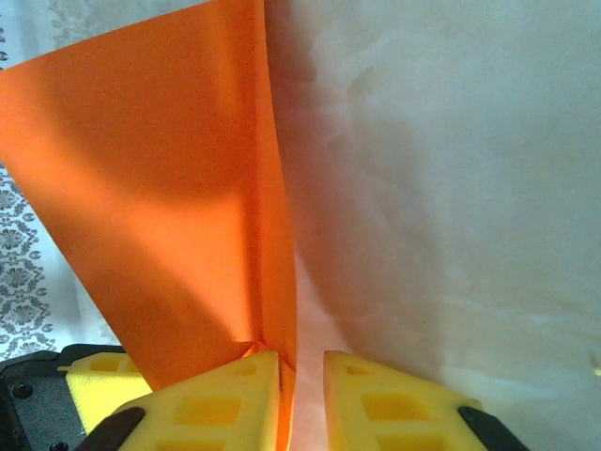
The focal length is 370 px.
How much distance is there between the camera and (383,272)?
0.274 ft

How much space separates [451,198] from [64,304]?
0.680 metres

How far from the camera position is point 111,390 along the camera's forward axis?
135 mm

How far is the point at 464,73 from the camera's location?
63 millimetres

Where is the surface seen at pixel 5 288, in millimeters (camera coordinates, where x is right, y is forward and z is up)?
(-444, 549, -89)

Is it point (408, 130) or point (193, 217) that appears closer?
point (408, 130)

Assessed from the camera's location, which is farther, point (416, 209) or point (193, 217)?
point (193, 217)

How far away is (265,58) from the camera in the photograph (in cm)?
10.1

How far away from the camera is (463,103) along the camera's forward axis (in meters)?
0.064

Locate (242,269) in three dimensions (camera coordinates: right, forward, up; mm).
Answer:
(-17, 110, -12)

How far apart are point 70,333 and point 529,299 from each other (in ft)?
2.296

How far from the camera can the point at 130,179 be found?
0.353 feet

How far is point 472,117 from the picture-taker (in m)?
0.063

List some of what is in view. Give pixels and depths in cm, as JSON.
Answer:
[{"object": "paper plane", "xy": [170, 188], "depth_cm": 10.8}]

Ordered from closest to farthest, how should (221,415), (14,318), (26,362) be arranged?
(221,415)
(26,362)
(14,318)

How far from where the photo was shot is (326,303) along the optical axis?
101 mm

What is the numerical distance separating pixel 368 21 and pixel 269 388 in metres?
0.078

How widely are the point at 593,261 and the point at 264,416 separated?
5.7 centimetres
